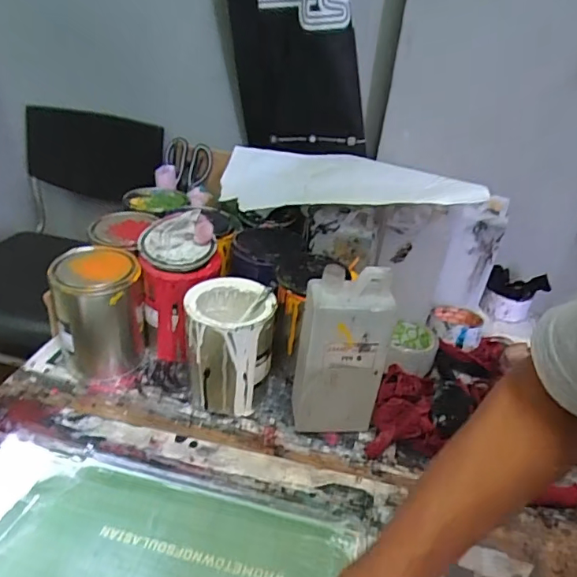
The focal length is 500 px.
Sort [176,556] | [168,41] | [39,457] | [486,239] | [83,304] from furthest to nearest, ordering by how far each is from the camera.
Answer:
[168,41] > [486,239] > [83,304] > [39,457] > [176,556]

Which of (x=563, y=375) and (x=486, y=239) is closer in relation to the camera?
(x=563, y=375)

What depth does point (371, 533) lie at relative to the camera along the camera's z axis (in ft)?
1.476

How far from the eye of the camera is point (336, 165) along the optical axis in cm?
86.7

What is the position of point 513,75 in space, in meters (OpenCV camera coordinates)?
(0.360, -0.341, 0.801)

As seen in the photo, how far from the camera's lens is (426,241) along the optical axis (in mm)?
755

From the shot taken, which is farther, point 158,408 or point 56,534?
point 158,408

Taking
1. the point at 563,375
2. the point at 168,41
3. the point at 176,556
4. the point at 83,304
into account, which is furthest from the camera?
the point at 168,41

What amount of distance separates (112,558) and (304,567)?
17.3cm

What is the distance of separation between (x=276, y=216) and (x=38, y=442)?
0.440m

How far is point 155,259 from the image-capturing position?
65.3cm

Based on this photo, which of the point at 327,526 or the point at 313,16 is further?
the point at 313,16

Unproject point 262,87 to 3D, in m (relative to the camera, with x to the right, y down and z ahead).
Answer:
(-0.056, -0.441, 1.103)

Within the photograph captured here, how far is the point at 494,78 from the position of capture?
0.794 meters

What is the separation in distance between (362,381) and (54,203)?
859mm

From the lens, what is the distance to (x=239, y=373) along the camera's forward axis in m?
0.599

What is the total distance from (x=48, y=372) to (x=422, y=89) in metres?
0.693

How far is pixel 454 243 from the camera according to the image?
0.773 meters

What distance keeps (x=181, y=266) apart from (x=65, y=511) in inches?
11.98

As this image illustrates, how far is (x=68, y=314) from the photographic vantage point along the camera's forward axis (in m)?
0.609

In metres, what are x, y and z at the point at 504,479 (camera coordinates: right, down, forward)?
(0.157, 0.139, 0.363)

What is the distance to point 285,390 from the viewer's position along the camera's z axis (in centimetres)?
68.8

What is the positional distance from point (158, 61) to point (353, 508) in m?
1.092
